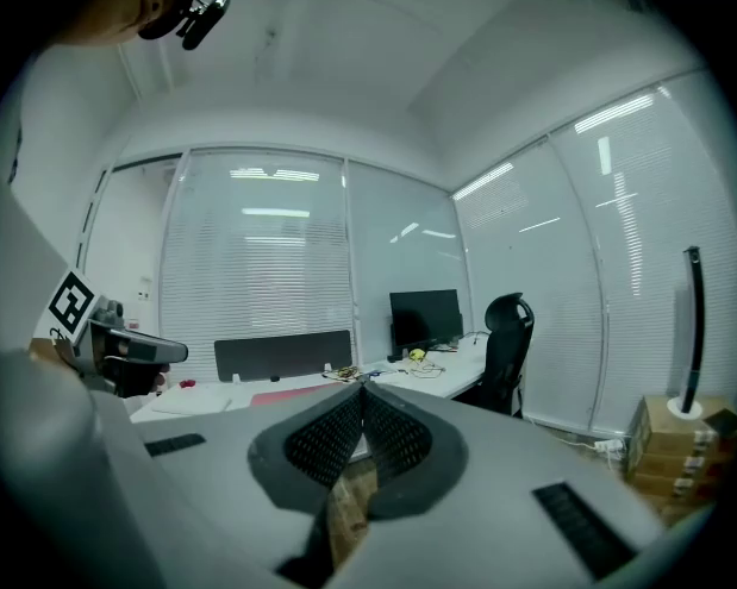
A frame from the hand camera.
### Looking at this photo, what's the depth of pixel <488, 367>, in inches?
27.6

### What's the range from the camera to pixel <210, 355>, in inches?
31.1

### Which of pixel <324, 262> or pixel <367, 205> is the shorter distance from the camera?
pixel <324, 262>

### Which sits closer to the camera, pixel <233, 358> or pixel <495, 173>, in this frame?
pixel <233, 358>

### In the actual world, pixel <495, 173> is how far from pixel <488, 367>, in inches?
66.6

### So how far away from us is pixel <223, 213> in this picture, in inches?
34.9

